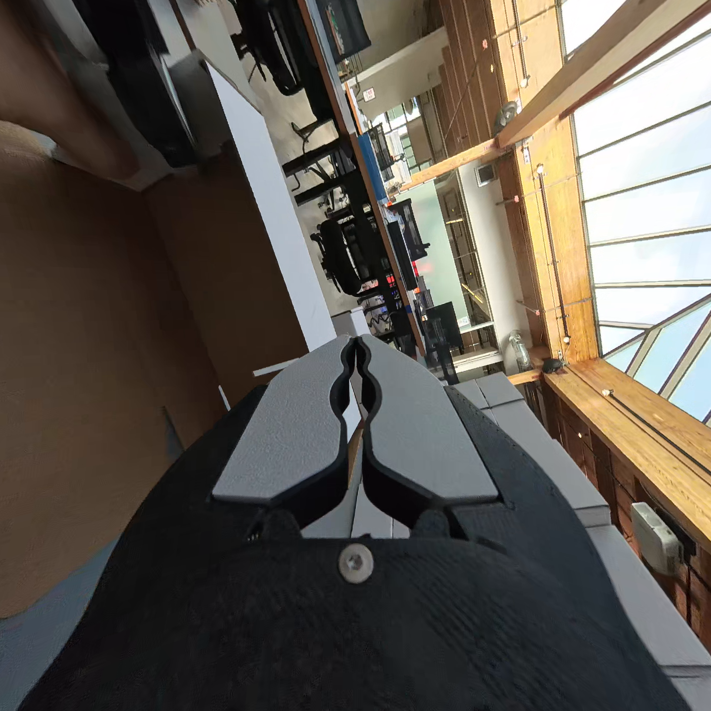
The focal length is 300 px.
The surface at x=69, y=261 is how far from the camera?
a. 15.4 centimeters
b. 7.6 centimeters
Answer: a.
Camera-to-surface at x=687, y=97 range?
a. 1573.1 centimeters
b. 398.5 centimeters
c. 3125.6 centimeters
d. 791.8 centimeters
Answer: b.
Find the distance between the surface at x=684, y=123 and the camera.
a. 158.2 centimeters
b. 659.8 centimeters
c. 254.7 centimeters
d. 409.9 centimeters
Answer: d.
